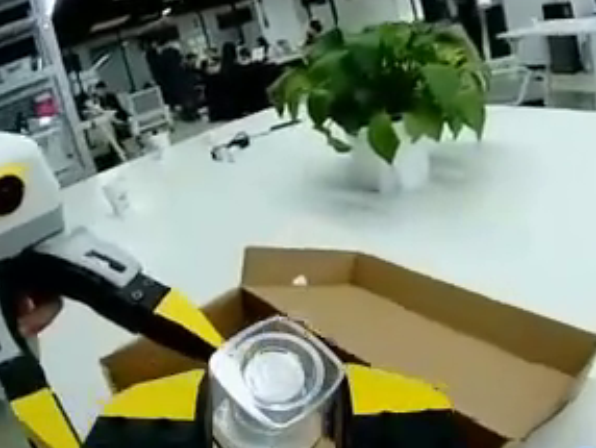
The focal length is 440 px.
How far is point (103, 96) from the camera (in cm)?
596.3
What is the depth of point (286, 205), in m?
0.831
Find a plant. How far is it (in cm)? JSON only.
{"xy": [384, 78], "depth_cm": 64.0}
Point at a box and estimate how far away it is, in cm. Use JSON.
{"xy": [505, 363], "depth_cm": 29.4}
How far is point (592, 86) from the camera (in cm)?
340.2
